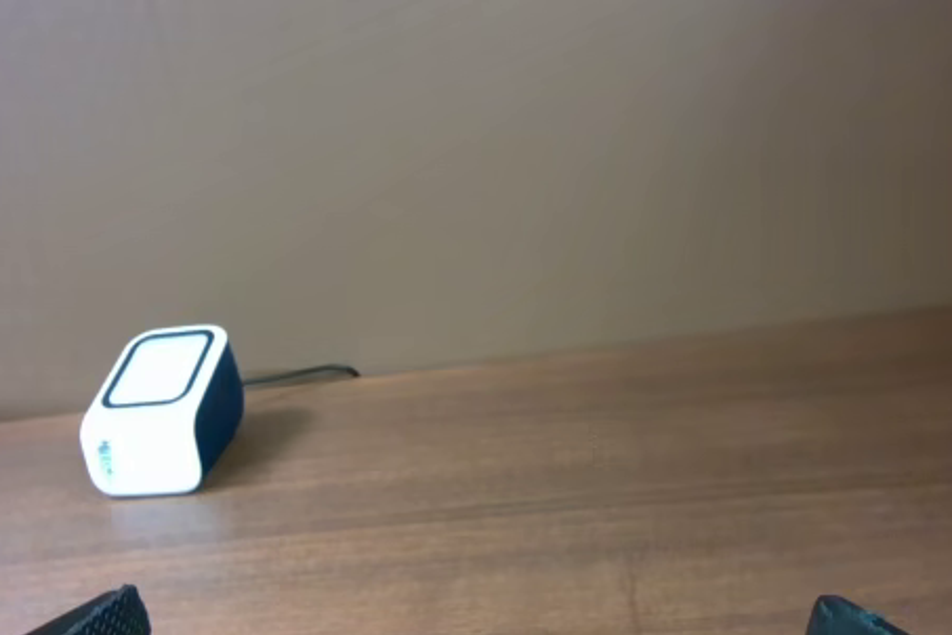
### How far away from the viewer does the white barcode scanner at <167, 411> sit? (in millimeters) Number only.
481

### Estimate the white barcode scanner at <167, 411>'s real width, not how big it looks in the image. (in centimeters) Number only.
11.0

